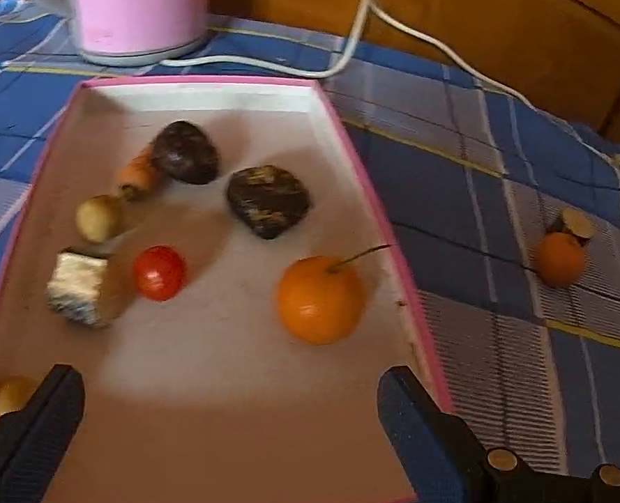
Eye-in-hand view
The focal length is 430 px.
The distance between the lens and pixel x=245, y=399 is 6.7 inches.
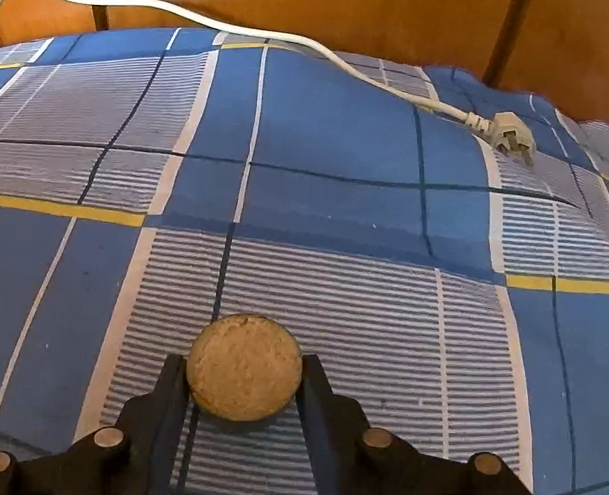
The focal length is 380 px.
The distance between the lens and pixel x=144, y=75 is 8.8 inches.
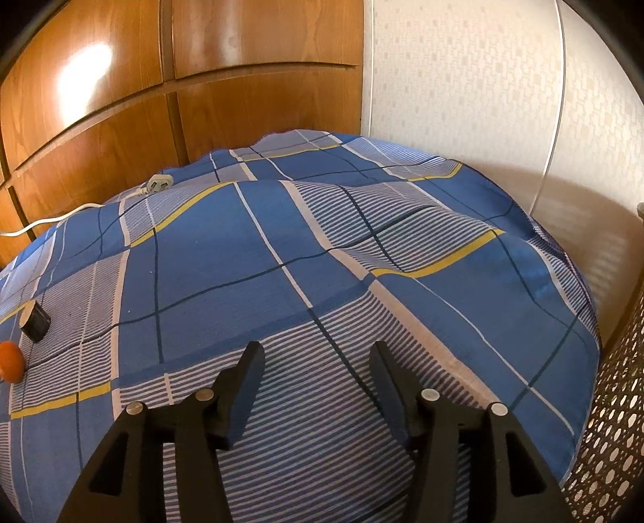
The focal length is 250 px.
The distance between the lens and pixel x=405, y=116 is 14.6 inches.
